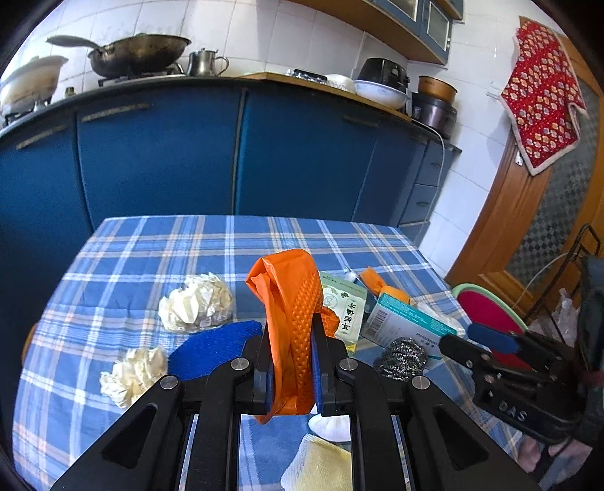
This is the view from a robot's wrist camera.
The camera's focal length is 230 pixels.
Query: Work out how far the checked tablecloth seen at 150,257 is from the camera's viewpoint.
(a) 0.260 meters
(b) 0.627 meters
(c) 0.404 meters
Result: a
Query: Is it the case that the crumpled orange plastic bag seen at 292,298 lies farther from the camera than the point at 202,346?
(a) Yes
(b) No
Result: b
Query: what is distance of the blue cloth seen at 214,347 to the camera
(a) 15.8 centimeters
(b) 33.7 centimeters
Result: a
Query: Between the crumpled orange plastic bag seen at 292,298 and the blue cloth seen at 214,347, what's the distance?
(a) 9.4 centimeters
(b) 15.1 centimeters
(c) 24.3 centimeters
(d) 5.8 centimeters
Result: a
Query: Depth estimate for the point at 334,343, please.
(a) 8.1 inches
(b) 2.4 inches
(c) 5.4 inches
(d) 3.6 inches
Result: d
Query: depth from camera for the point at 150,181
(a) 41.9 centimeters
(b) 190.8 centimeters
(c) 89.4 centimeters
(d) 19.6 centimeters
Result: a
